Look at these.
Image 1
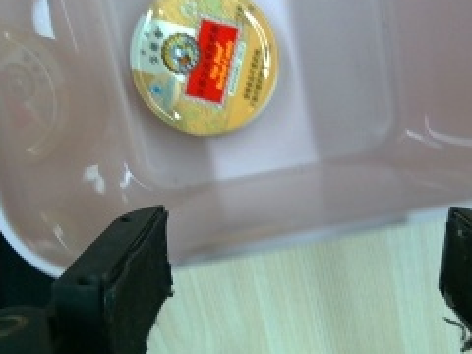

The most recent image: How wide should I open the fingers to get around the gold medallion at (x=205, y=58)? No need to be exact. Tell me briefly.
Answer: The breadth of the gold medallion at (x=205, y=58) is about 7 centimetres.
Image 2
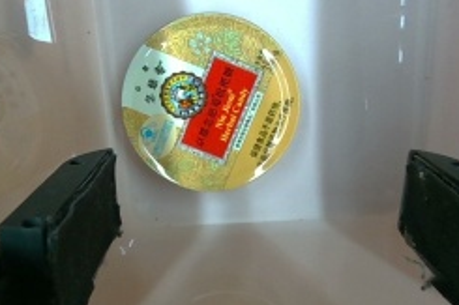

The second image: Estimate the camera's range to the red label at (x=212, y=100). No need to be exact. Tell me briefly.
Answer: The red label at (x=212, y=100) lies at roughly 15 centimetres from the camera.
